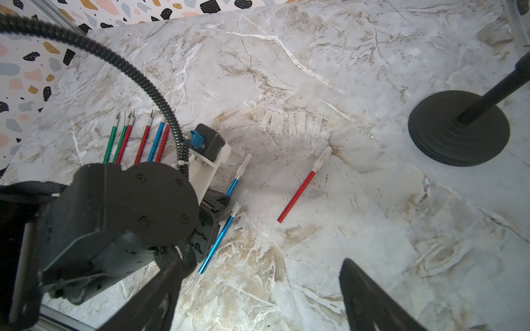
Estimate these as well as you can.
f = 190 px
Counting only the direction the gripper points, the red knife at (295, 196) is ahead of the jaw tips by 0.18 metres.
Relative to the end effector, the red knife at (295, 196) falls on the right.
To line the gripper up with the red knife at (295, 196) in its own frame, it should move 0.05 metres to the right and 0.09 metres down.
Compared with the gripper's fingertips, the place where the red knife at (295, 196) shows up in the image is higher.
